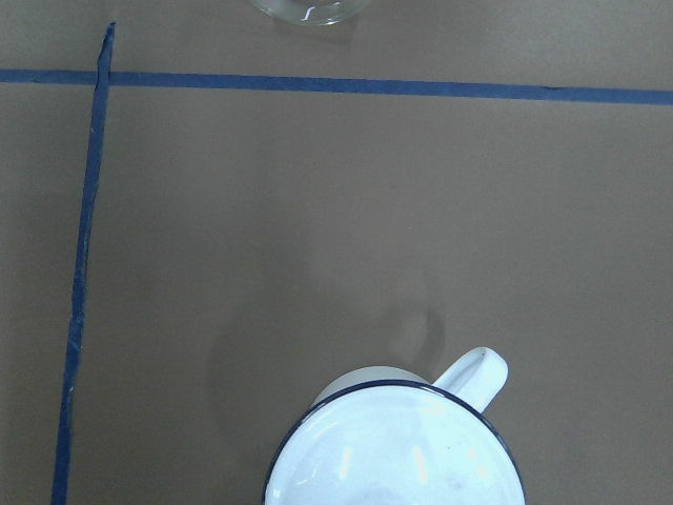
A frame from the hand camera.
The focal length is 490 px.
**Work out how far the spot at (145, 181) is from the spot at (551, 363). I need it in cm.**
28.5

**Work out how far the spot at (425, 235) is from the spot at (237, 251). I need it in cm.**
12.2

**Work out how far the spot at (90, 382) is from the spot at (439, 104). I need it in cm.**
28.8

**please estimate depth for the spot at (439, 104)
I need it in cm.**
32.2

